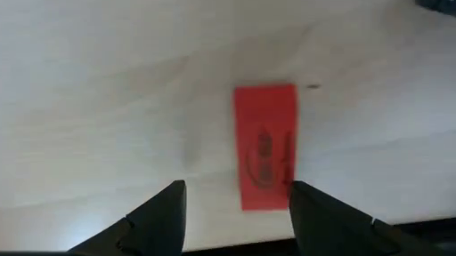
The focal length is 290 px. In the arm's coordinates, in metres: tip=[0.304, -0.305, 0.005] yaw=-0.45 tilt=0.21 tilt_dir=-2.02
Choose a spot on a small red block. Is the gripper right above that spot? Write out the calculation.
Small red block: pixel (266, 147)
Spot straight below the gripper: (228, 175)
Error right in the picture ≈ 0.014 m
Error up in the picture ≈ 0.015 m
Picture right, in the arm's axes = (cos(yaw), sin(yaw)) = (cos(-0.45), sin(-0.45)) = (0.900, -0.435)
Picture up, in the arm's axes = (-sin(yaw), cos(yaw)) = (0.435, 0.900)
Move = error right * picture right + error up * picture up = 0.014 * (0.900, -0.435) + 0.015 * (0.435, 0.900) = (0.019, 0.007) m
New position = tip + move = (0.304, -0.305) + (0.019, 0.007) = (0.323, -0.298) m
Distance to move = sqrt(0.019^2 + 0.007^2) = 0.02025 m
Lined up (within 0.02 m)? 0.02025 >= 0.02, so no
